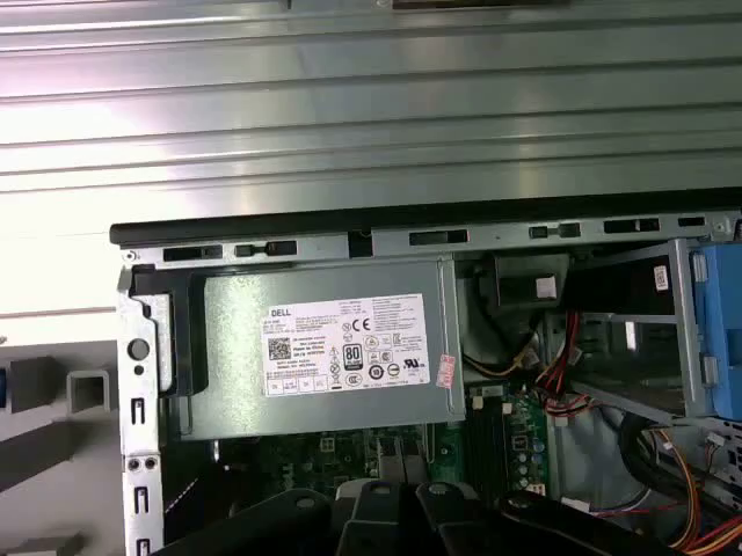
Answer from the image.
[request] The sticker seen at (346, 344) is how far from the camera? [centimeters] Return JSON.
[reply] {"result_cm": 21.6}
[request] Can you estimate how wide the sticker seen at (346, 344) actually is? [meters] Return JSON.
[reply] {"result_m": 0.042}
